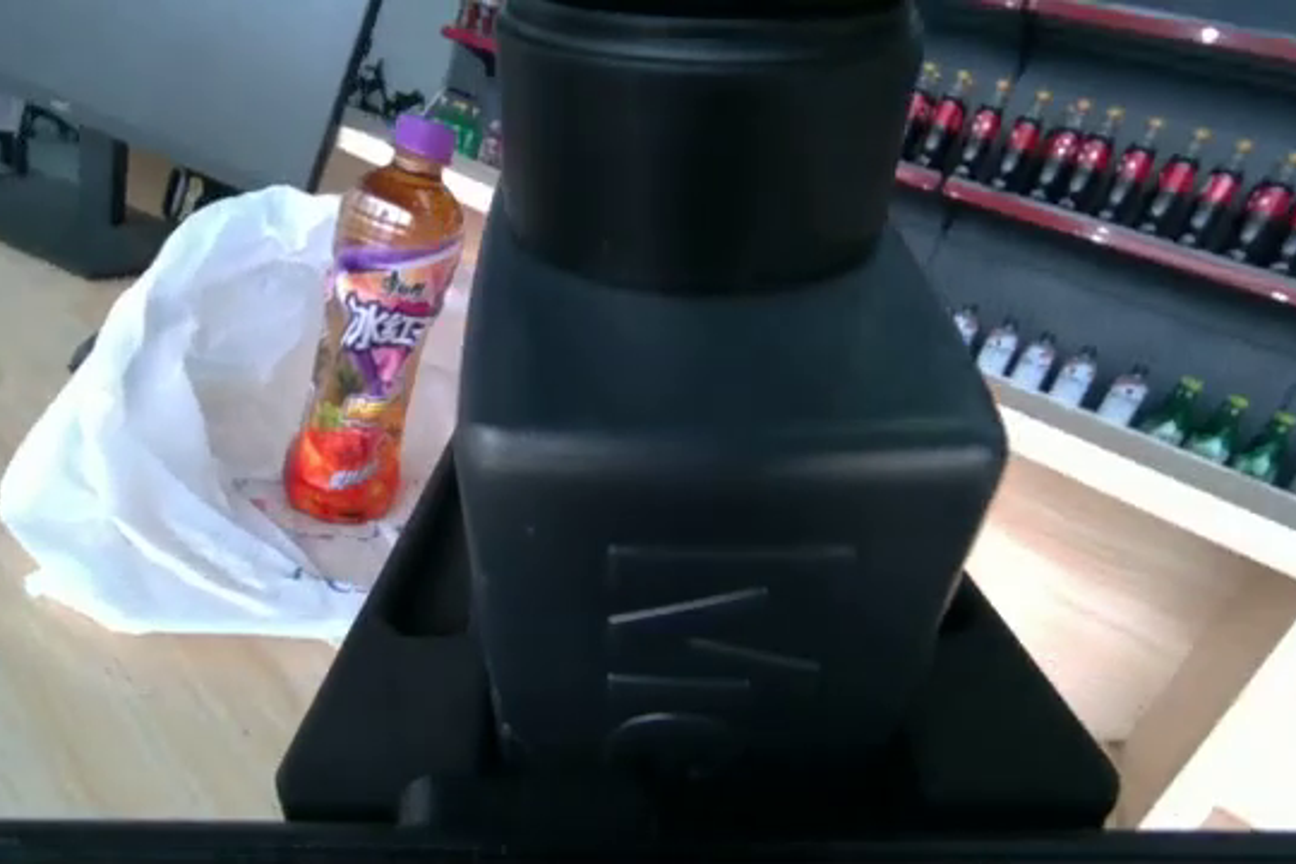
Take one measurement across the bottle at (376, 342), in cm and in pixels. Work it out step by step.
True span ≈ 21.5 cm
Edge pixels: (338, 520), (424, 119)
Apparent span = √((424 − 338)² + (520 − 119)²) = 410 px
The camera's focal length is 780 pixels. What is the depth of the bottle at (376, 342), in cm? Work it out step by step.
Distance = focal length × true span ÷ apparent span = 780 × 21.5 ÷ 410 = 40.9 cm
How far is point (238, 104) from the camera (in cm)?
65.1
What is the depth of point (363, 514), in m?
0.436
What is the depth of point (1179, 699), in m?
0.425
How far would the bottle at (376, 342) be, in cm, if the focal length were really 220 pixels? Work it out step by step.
Distance = focal length × true span ÷ apparent span = 220 × 21.5 ÷ 410 = 11.5 cm
